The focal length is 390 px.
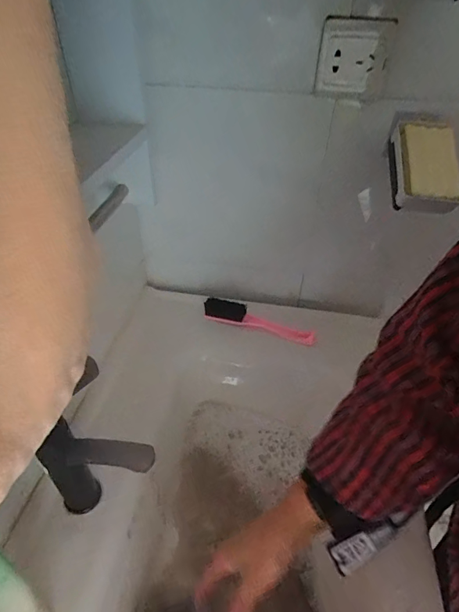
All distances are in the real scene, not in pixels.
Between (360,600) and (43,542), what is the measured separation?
1.257 ft

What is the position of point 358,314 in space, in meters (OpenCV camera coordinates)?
(0.244, 0.016, 0.733)

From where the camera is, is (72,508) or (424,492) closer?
(424,492)

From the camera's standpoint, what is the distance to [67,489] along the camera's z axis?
456 millimetres

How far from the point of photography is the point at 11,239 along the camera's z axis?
19.2cm

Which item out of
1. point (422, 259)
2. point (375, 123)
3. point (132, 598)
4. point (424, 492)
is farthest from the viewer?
point (422, 259)

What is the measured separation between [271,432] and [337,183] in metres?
0.41

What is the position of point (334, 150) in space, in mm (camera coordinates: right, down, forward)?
(154, -229, 567)

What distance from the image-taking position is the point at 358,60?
0.49 meters

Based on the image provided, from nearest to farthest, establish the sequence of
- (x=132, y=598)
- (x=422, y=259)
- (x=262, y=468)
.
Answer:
(x=132, y=598)
(x=262, y=468)
(x=422, y=259)

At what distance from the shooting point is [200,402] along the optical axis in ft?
2.19

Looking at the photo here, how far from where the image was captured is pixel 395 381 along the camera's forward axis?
14.04 inches

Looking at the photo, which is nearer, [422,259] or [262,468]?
[262,468]

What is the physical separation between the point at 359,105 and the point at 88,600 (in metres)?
0.69

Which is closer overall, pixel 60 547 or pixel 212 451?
pixel 60 547

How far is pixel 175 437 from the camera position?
0.62 m

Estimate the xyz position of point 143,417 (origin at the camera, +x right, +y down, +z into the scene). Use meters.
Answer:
(-0.139, 0.180, 0.622)

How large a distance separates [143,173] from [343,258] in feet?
1.26

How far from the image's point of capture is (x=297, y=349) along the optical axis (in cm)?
71.5

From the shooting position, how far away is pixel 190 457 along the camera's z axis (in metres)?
0.61

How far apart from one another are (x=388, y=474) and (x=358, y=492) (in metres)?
0.03

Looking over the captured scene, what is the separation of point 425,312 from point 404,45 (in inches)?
14.21

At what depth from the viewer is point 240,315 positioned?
0.69 m
